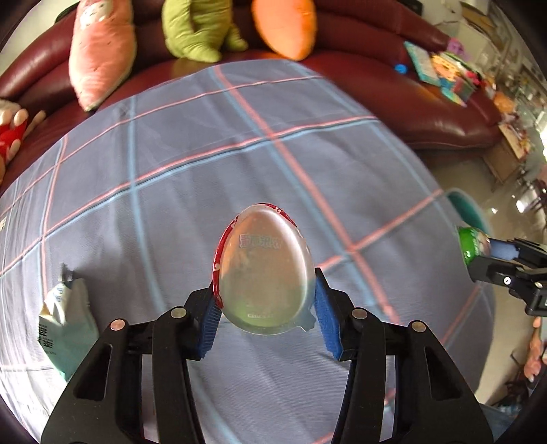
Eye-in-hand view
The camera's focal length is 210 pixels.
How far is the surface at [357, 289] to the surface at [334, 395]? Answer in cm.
Estimated: 9.7 centimeters.
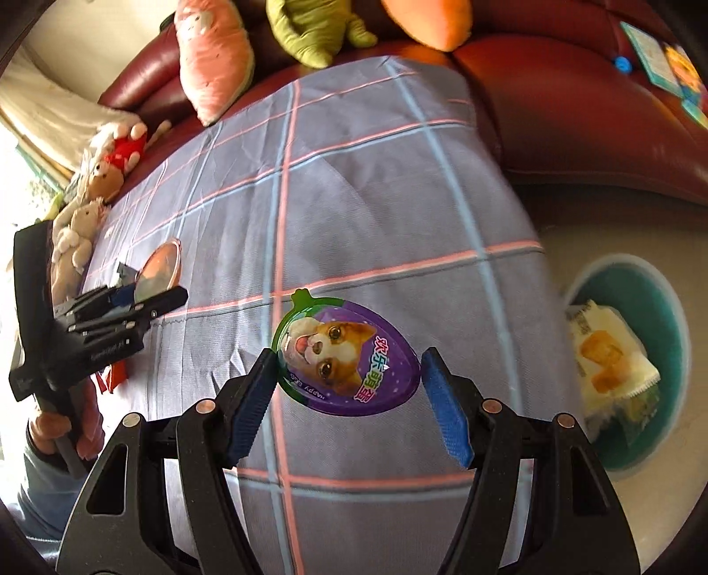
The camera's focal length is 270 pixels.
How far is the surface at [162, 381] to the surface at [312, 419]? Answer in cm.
Estimated: 18.7 centimeters.
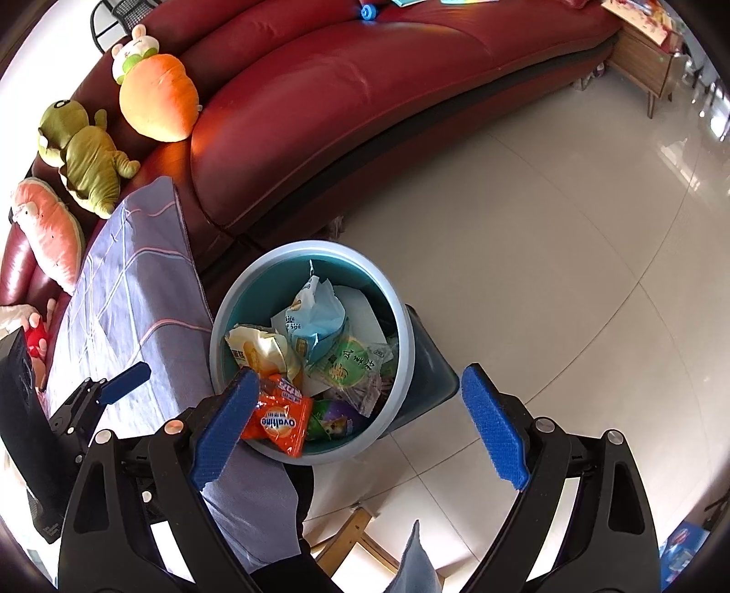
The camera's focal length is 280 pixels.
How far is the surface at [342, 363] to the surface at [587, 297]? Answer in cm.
Estimated: 66.1 centimeters.
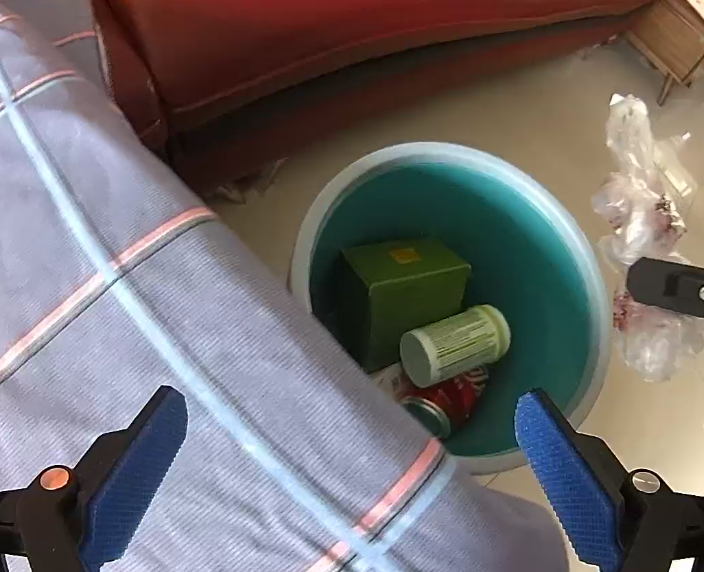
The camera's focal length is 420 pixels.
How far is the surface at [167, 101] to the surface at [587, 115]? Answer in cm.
Estimated: 120.8 centimeters.
